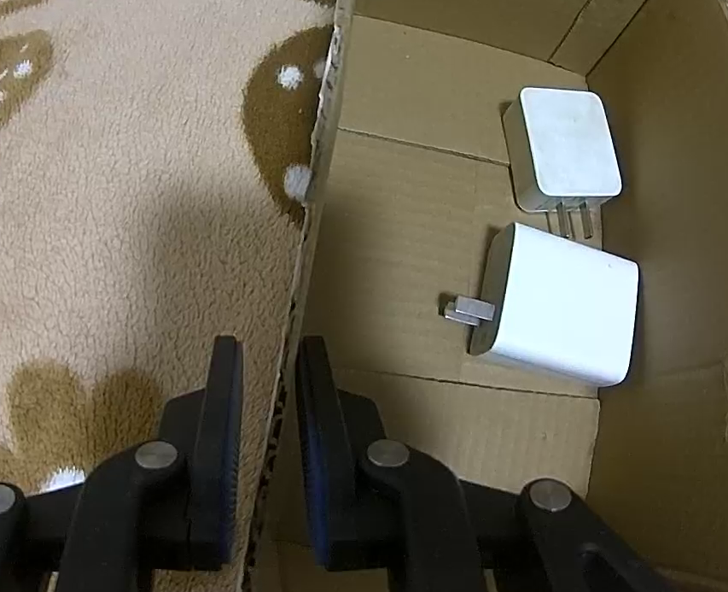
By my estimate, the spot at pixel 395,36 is 23 cm from the camera.
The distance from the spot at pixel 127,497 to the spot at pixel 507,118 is 22 cm.
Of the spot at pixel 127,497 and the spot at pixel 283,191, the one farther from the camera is the spot at pixel 283,191.
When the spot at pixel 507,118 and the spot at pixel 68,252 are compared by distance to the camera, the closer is the spot at pixel 68,252.
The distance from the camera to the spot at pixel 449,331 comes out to 21 cm.
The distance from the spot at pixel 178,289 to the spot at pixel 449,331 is 11 cm.
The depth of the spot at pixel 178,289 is 20 cm.
